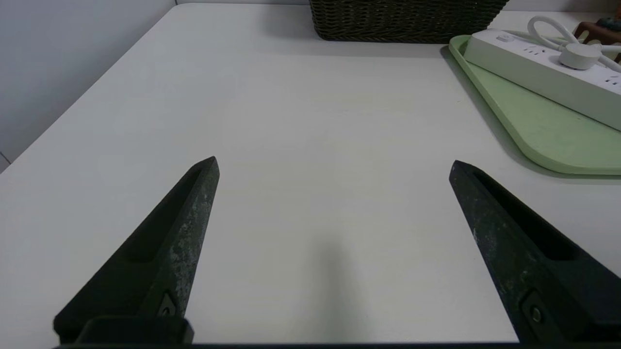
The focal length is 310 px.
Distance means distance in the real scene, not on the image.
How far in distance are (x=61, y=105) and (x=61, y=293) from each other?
24.6 cm

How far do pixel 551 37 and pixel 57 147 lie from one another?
587mm

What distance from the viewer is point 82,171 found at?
246 mm

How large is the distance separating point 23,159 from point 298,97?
0.804ft

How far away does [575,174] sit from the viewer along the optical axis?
24.6cm

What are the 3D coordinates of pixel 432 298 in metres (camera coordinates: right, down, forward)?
(0.069, 0.069, 0.176)

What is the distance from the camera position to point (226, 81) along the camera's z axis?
0.35 m

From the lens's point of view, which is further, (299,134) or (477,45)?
(477,45)

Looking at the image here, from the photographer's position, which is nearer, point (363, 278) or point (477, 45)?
point (363, 278)

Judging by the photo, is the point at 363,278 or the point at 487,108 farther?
the point at 487,108

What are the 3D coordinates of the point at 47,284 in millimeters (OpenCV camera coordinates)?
(-153, 63, 180)

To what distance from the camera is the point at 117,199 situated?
225mm

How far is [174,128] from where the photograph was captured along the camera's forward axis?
0.29 meters

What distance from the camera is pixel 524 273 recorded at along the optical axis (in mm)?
78

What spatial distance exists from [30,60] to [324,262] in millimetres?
339

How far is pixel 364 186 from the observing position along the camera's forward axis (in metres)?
0.24

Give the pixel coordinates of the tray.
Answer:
(534, 131)

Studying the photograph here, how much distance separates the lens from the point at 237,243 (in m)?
0.20
